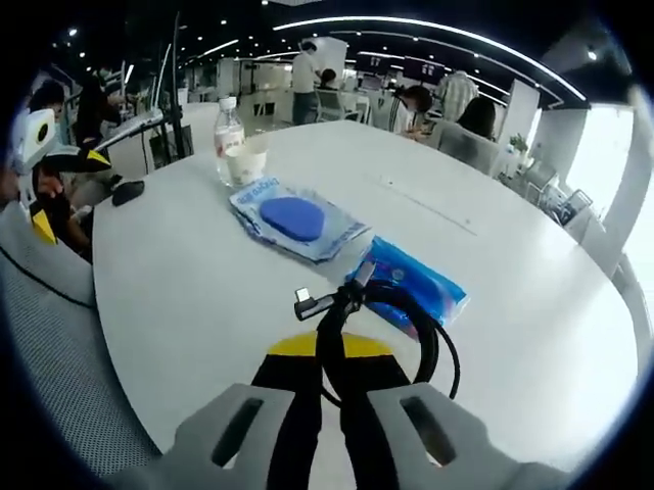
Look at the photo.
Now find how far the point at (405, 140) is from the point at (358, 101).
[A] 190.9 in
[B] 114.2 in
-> [B]
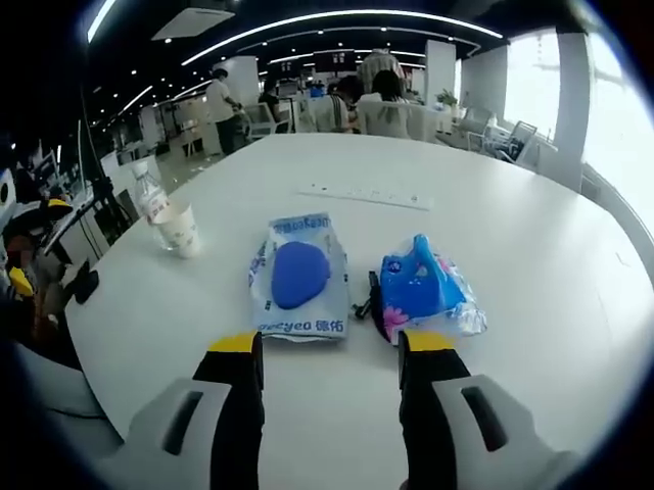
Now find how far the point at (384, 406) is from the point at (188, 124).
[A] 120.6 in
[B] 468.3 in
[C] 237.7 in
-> [C]
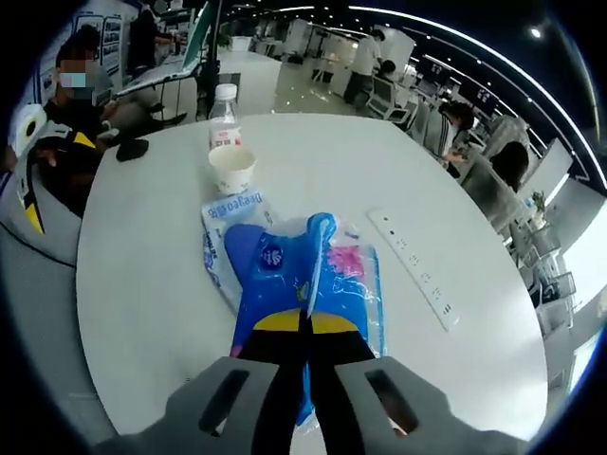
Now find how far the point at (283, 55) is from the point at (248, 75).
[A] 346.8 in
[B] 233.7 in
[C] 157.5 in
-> [C]
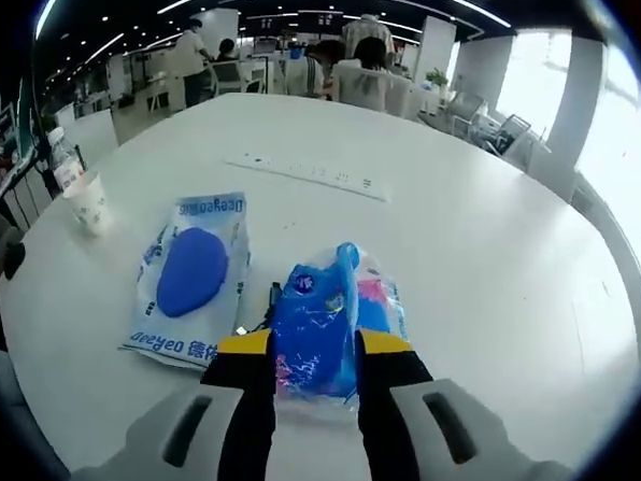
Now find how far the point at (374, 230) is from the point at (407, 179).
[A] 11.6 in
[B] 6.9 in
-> [B]
